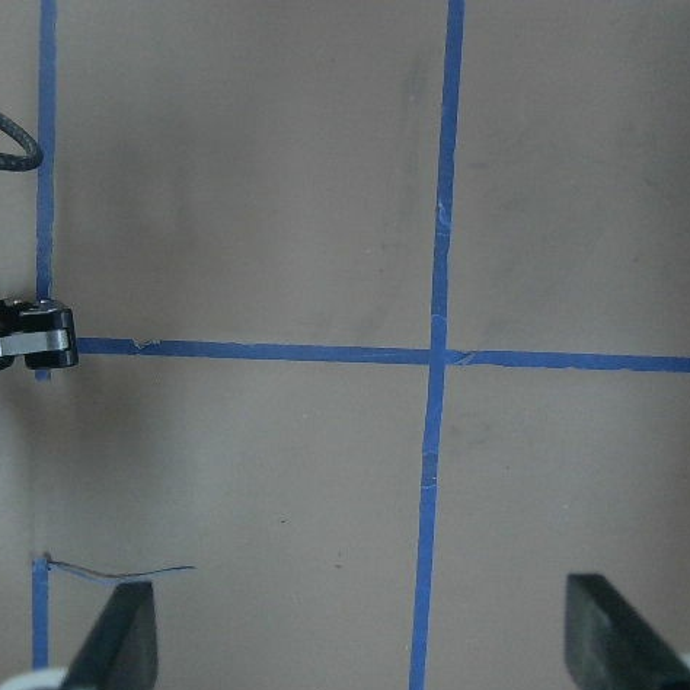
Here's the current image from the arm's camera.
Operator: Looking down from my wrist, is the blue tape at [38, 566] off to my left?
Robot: Yes
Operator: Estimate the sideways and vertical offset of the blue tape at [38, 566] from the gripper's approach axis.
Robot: 187 mm left, then 110 mm down
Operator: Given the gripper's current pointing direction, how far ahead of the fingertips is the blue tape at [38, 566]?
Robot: 265 mm
